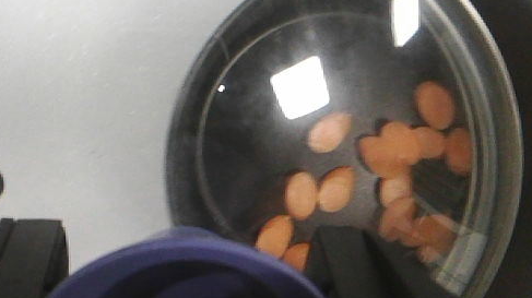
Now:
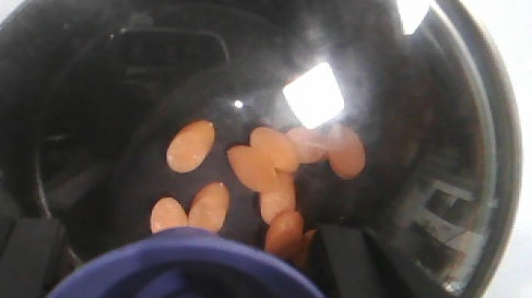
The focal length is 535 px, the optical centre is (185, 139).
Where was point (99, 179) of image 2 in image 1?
[251, 160]
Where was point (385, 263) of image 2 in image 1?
on the gripper
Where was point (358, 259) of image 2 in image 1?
on the gripper
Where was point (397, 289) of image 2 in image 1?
on the gripper
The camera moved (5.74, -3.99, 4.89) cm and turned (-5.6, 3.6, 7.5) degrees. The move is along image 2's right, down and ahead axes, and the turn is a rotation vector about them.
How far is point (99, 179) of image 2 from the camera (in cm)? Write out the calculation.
Match in image 1: (251, 160)
Lens distortion: small
Corrected for the turn = (251, 160) rotated by (5.6, -3.6, -7.5) degrees = (216, 101)
Shift in x = 216 - 99 = 117 px
Pixels from centre = 216 - 185 = 31 px
Depth = (focal length * move right - pixels from centre * move ahead) / shift = (535 * 5.74 - 31 * 4.89) / 117 = (3070.9 - 151.59) / 117 = 2919.31 / 117 = 25.0 cm
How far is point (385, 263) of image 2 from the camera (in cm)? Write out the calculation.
Match in image 1: it moves with the camera, so can't triangulate
Estimated depth ~ 10.1 cm
